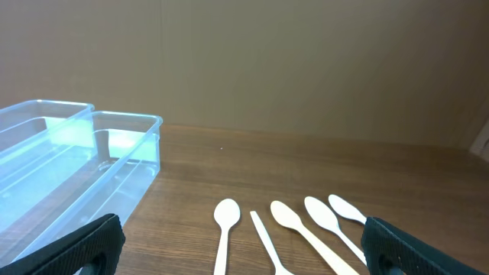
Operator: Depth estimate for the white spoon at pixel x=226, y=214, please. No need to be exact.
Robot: 0.36m
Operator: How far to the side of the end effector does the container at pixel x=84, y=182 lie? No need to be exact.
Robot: 0.26m to the left
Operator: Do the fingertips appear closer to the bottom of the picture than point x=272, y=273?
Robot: nope
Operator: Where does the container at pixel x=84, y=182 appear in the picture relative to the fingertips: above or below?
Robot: above
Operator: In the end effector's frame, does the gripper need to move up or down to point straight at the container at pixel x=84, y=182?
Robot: down
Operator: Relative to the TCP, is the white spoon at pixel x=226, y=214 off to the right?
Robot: nope
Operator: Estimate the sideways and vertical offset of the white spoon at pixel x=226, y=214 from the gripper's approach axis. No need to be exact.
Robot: 0.02m to the left; 0.18m down
